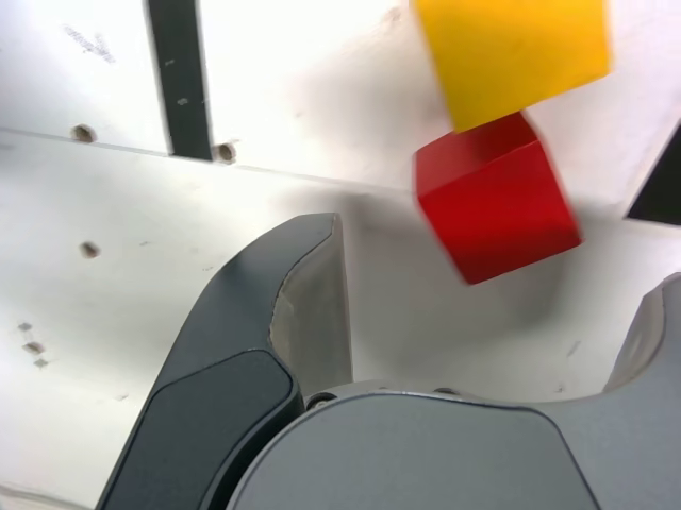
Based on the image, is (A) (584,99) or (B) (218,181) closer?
(A) (584,99)

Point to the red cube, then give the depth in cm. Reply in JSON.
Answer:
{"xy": [496, 198], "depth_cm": 12.5}

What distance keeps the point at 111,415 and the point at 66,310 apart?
0.112 m

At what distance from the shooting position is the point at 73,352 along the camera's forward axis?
0.912 feet

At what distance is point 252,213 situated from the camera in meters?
0.191

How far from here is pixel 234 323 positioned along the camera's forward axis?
0.267 ft

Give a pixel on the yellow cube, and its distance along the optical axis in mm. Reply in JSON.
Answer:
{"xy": [515, 53], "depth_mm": 102}

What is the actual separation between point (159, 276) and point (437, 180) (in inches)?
6.40

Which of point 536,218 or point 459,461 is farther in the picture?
point 536,218

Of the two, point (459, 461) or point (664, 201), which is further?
point (664, 201)

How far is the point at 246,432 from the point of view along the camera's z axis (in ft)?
0.202

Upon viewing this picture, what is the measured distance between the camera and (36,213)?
0.211 m

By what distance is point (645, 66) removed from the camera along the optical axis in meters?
0.134

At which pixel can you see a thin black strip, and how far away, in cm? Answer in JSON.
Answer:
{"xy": [178, 74], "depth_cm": 15.9}

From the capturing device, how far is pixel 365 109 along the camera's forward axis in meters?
0.156

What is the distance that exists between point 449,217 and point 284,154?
0.076m

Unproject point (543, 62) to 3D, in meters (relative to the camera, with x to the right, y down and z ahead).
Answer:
(0.051, -0.048, 0.102)

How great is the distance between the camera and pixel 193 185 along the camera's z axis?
0.187 meters

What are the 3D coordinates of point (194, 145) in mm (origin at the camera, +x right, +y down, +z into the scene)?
(-61, -47, 175)
